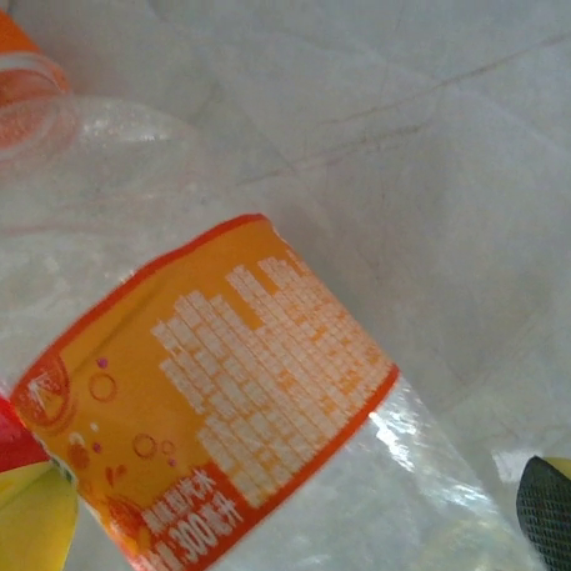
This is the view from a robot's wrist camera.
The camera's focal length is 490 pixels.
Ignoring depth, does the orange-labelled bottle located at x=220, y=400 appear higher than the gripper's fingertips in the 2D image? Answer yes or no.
yes
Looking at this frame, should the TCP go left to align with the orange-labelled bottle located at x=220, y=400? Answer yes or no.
yes
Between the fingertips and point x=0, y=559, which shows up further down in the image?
point x=0, y=559
